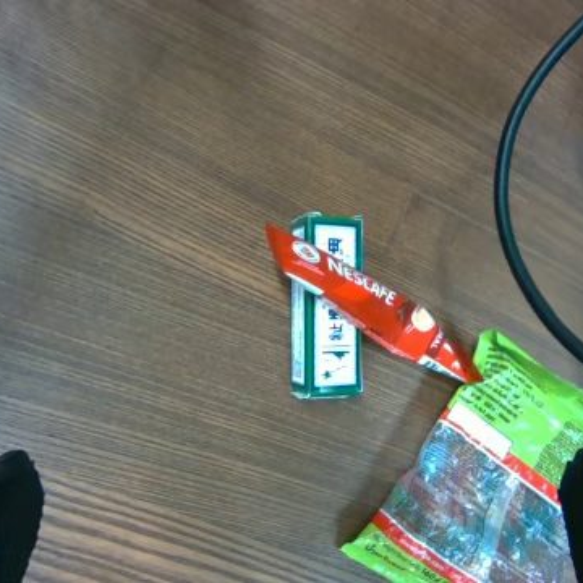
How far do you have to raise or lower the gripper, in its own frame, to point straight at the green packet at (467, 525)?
18.6 centimetres down
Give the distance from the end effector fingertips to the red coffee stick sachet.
19.4 centimetres
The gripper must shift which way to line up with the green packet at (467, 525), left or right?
Right
